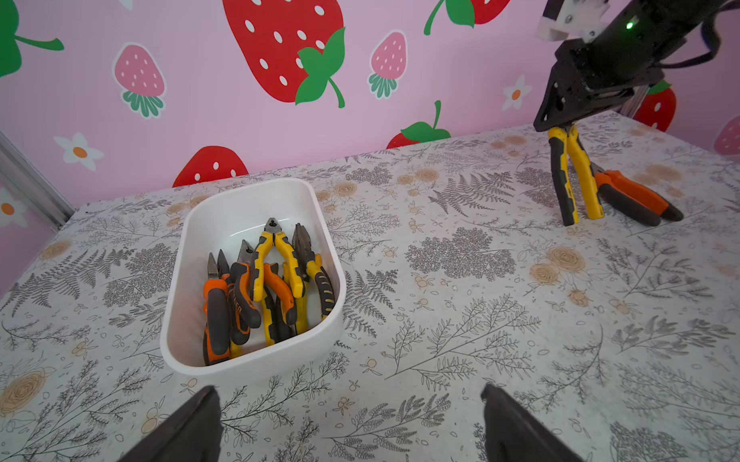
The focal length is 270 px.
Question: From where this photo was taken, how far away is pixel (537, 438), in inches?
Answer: 2.6

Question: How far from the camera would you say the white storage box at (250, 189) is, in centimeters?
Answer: 36.6

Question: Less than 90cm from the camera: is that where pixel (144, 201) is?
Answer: yes

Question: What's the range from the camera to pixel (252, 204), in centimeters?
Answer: 36.7

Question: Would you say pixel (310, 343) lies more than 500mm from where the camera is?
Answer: no

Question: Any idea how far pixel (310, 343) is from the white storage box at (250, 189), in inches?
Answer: 9.2

